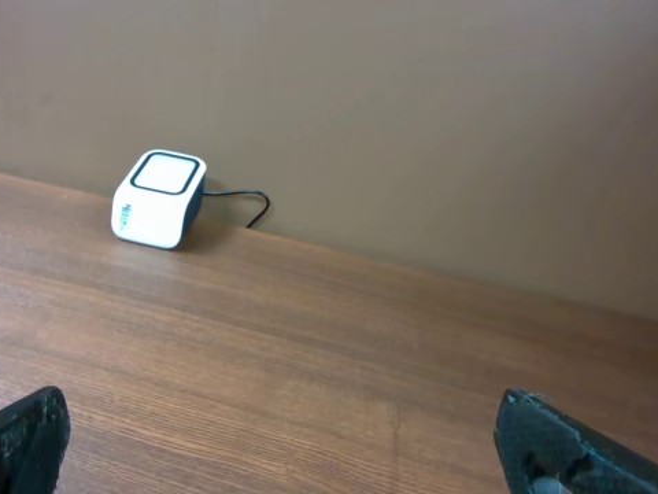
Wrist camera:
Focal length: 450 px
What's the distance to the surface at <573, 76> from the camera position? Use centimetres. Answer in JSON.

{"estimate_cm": 55.7}

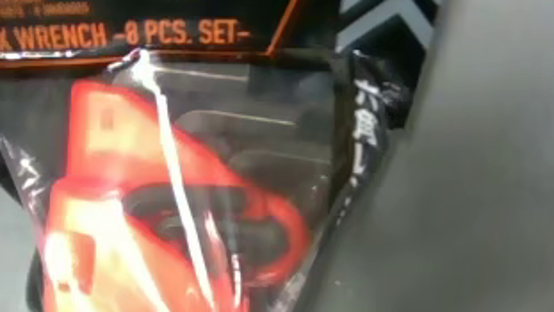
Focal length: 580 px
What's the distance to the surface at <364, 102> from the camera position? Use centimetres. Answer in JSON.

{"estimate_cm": 9.4}

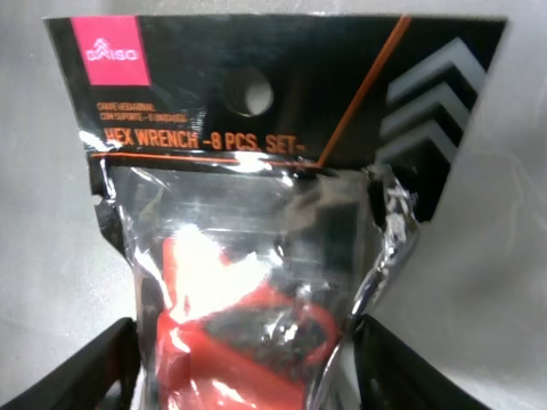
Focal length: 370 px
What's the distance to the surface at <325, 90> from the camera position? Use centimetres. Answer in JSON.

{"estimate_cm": 7.2}

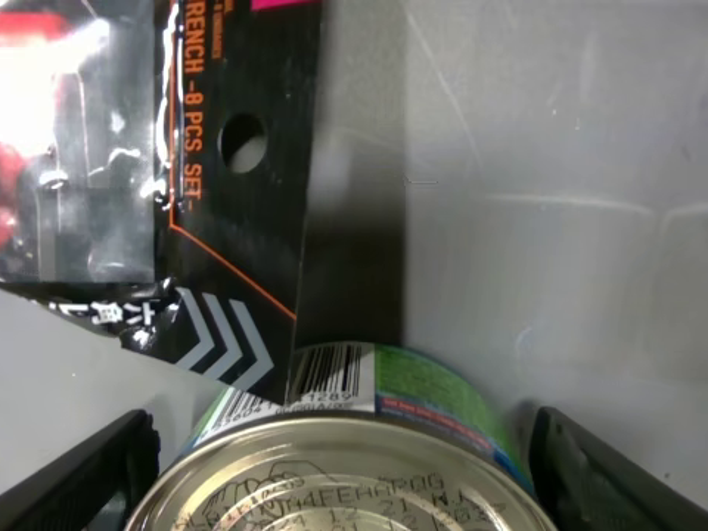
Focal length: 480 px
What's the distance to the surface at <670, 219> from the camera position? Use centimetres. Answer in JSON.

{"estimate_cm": 9.4}

